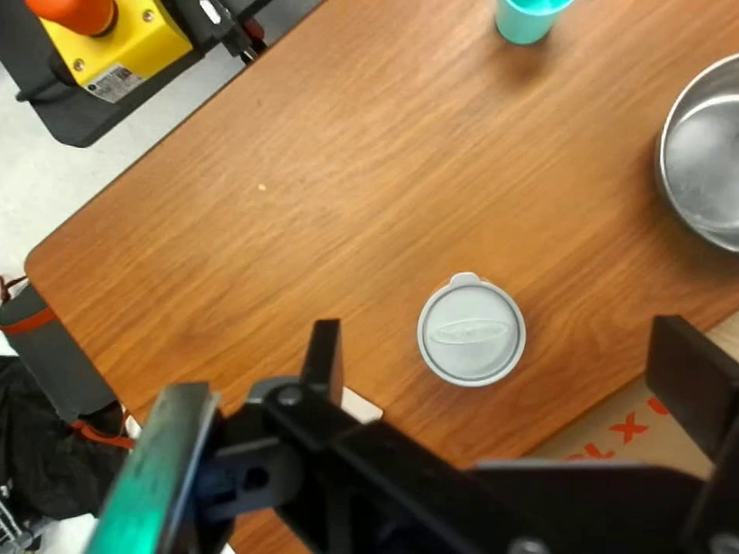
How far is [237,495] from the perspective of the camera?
115mm

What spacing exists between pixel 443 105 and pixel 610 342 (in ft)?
0.67

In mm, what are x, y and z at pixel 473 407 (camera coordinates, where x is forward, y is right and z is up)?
(405, 75, -94)

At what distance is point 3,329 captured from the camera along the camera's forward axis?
1.12 m

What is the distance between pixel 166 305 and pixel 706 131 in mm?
396

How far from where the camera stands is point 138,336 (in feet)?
1.41

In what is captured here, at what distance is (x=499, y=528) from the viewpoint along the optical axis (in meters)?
0.07

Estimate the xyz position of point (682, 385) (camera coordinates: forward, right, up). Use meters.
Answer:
(0.139, 0.079, -0.027)

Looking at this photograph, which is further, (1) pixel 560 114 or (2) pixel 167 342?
(2) pixel 167 342

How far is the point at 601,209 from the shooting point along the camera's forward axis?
0.39 m

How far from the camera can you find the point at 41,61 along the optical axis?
1.409 ft

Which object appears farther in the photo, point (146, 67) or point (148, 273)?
point (148, 273)

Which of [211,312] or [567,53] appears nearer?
[567,53]

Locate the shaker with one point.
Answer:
[360,406]

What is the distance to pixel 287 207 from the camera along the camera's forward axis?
408 millimetres

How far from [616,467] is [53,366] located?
121.8cm

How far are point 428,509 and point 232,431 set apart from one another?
5.0 centimetres

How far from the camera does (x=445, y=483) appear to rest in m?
0.08
